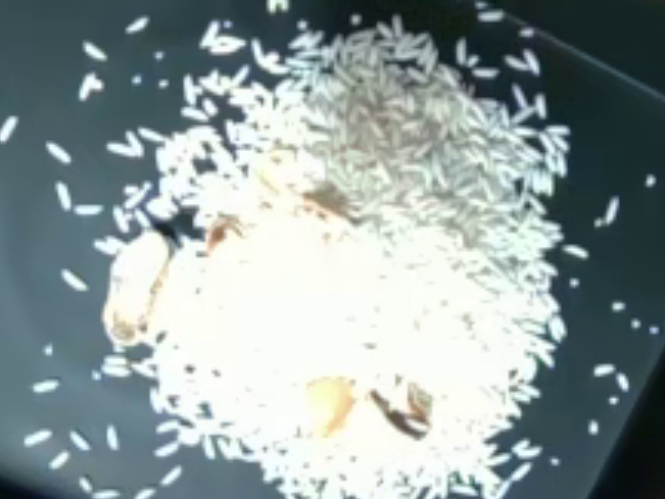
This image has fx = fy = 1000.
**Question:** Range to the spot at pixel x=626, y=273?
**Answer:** 9.9 in

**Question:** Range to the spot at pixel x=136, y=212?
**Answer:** 9.6 in

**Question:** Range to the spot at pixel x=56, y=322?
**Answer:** 9.7 in

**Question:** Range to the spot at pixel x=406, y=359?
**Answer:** 9.8 in

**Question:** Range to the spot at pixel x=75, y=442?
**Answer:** 9.8 in

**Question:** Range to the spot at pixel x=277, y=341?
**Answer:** 9.7 in

